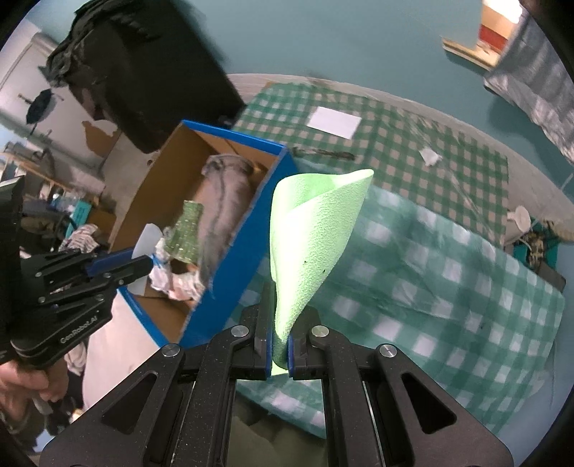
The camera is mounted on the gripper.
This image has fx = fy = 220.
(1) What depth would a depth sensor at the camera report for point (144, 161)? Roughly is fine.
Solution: Approx. 169 centimeters
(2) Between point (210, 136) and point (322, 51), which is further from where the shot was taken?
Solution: Point (322, 51)
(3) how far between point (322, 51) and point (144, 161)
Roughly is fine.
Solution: Approx. 177 centimeters
